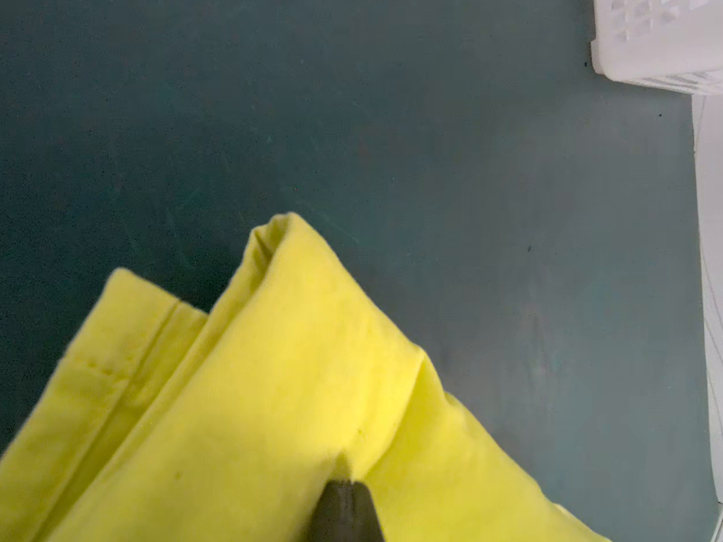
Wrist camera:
1. What is the direct line distance between the point at 586,56 and the white plastic basket at pixel 709,71? In cm, please. Roughly is fine. Don't use digits.
Seven centimetres.
2. What depth would a depth sensor at the camera report for the point at 68,79? In cm, please. Roughly is fine. Don't use digits.
Nine centimetres.
3. Which is further into the scene, the point at 586,56 or the point at 156,309?
The point at 586,56.
4. I'd like to know the distance between the point at 519,410 and the point at 665,462. In cm, please. Roughly is fine. Don't use digits.
Twenty-eight centimetres.
5. Could you estimate how far the white plastic basket at pixel 709,71 is from the camera? In cm, please. Roughly is fine. Don't use digits.
Twenty-five centimetres.
6. In this picture, how far from the camera is the point at 604,394? In cm, please. Roughly is fine. Don't use digits.
Twenty-eight centimetres.
7. Find the distance between the point at 604,394 and the point at 68,79. In cm, please. Roughly is fine. Don't use digits.
Thirty-three centimetres.
8. For this image, determine the depth of the point at 153,86. In cm, please. Roughly is fine. Don't use digits.
Ten centimetres.
